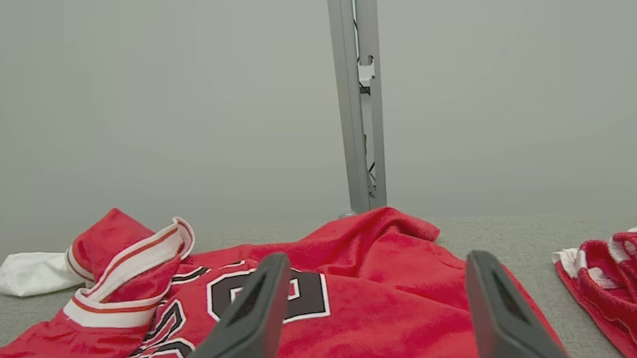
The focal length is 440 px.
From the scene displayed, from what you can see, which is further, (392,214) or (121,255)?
(392,214)

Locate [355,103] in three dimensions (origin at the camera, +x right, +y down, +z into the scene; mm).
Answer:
(60, -122, 717)

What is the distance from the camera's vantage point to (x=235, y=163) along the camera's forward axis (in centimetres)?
79.1

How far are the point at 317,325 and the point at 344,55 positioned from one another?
505 mm

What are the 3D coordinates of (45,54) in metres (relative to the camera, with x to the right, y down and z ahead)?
(-0.446, -0.204, 0.767)

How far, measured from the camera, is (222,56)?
0.718 meters

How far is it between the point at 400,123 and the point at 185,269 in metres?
0.470

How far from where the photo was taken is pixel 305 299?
0.288 m

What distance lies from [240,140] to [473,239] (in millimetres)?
478

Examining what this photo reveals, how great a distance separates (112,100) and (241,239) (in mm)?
465

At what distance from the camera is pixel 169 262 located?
34.8 cm

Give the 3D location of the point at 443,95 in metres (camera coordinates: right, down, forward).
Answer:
(0.199, -0.133, 0.688)

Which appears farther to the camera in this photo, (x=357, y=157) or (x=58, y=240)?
(x=357, y=157)

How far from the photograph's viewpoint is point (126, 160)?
82.3 centimetres

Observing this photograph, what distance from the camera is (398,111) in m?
0.712

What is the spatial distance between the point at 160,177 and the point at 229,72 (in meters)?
0.241

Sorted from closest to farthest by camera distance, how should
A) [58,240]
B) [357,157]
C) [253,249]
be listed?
[253,249], [58,240], [357,157]

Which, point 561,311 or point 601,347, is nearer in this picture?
point 601,347

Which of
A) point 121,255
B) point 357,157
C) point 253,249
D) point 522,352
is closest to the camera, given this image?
point 522,352

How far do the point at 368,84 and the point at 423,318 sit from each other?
1.637 ft

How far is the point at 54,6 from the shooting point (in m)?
0.733

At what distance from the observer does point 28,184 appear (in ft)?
2.887

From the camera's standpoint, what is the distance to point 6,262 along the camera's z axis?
413 millimetres
